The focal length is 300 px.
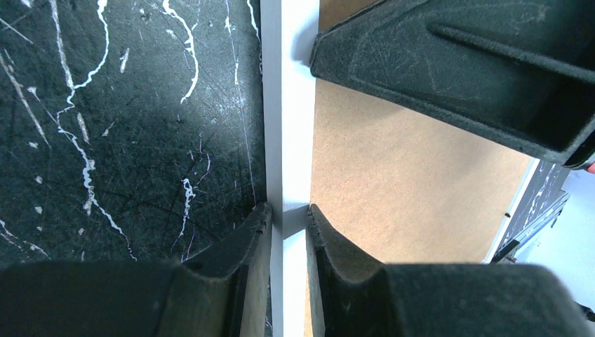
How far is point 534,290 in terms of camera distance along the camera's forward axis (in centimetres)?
3.2

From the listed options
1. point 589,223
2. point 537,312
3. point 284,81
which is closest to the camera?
point 537,312

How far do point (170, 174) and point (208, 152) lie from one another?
16 mm

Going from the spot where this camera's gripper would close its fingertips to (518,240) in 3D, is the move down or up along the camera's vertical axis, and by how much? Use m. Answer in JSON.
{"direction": "down", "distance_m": 0.106}

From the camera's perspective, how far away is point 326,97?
131 millimetres

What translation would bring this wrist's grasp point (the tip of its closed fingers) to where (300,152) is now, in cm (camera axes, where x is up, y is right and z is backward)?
(2.6, 0.6, 1.8)

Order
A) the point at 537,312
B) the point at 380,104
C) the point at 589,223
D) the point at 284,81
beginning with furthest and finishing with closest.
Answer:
the point at 589,223 → the point at 380,104 → the point at 284,81 → the point at 537,312

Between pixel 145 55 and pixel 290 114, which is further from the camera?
pixel 290 114

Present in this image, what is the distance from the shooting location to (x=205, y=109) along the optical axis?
111mm

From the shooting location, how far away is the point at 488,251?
40.6 centimetres

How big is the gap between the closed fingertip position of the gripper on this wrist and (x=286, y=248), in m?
0.02

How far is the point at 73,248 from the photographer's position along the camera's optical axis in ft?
0.35

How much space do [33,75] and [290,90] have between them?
0.08 metres

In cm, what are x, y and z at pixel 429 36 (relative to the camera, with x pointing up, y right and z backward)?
(3.8, 3.9, -8.5)

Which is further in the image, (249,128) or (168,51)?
(249,128)

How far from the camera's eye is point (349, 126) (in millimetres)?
146

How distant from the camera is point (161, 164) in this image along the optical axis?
0.11 meters

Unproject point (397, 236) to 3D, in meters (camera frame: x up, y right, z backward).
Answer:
(-0.049, 0.080, -0.229)

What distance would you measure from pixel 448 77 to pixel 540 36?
0.03 m

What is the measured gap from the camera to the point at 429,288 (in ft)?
0.10

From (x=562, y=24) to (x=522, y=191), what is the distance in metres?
0.36

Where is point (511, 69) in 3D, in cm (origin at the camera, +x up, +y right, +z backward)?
(3.0, 6.4, -8.8)

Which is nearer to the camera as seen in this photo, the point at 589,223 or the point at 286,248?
the point at 286,248

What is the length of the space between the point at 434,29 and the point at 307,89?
0.161 feet

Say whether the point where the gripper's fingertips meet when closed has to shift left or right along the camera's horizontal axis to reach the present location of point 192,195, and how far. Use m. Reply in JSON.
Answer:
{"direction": "left", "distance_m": 0.038}

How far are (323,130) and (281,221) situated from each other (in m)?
0.05

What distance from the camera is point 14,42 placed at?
0.08 metres
